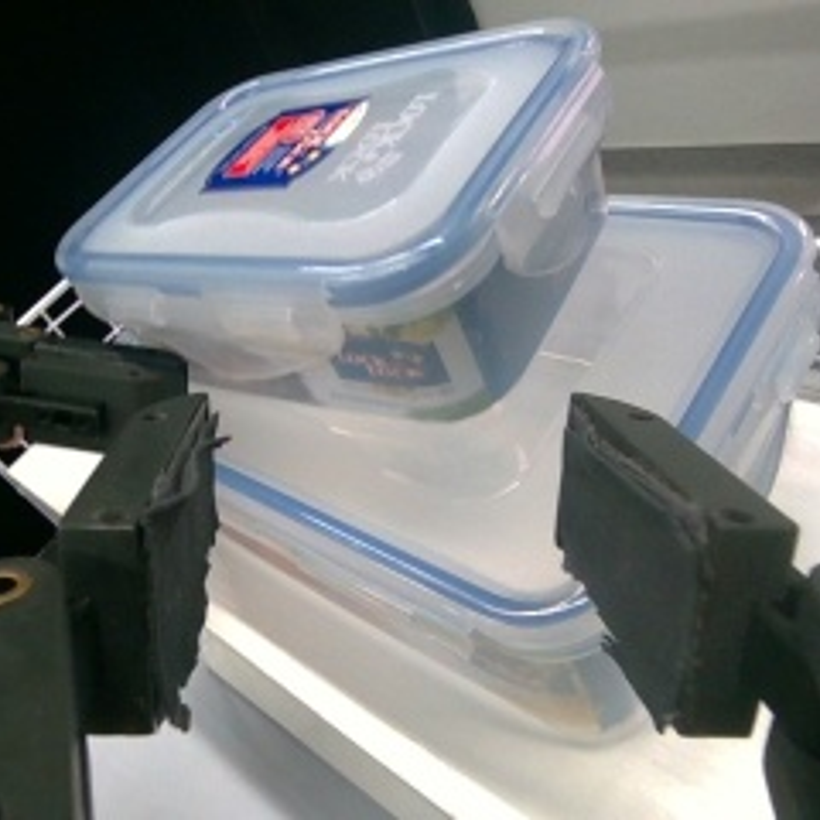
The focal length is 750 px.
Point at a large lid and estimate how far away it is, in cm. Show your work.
Position in the image: (681, 305)
Edge pixels: (299, 549), (813, 301)
Size in the image = sqrt((813 - 299)^2 + (549 - 301)^2) = 571 px
Real size: about 12.6 cm
Depth = focal length * real size / size in the image = 750 * 12.6 / 571 = 16.5 cm
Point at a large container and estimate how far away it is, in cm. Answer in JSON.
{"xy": [384, 510], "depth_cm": 16.4}
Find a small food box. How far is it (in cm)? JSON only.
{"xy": [339, 244], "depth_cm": 13.9}
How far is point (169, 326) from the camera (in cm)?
17.6
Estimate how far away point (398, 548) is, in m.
0.155
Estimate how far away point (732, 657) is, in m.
0.069
